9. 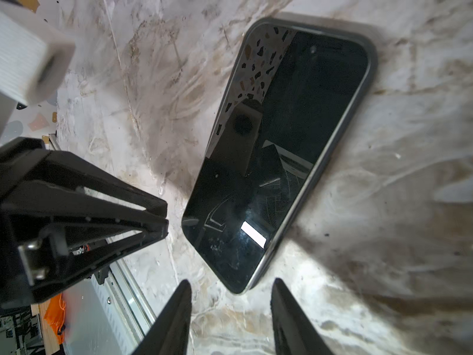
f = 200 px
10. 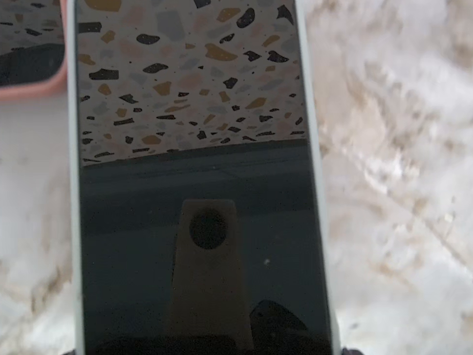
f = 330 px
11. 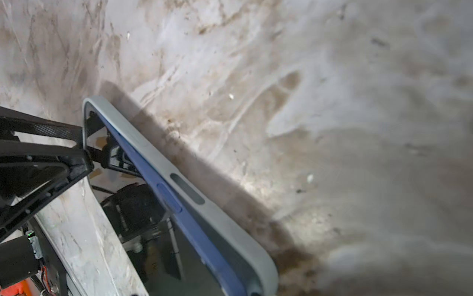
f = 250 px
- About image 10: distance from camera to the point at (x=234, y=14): 4 inches
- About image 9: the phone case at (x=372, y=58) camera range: 3 inches
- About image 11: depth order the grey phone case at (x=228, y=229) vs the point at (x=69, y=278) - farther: The point at (x=69, y=278)
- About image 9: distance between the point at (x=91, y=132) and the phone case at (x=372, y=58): 15 inches
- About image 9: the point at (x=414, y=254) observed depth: 3 inches
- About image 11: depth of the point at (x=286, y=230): 4 inches
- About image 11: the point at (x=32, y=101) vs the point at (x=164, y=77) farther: The point at (x=32, y=101)
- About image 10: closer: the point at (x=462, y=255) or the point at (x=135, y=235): The point at (x=135, y=235)
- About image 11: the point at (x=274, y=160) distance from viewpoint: 4 inches
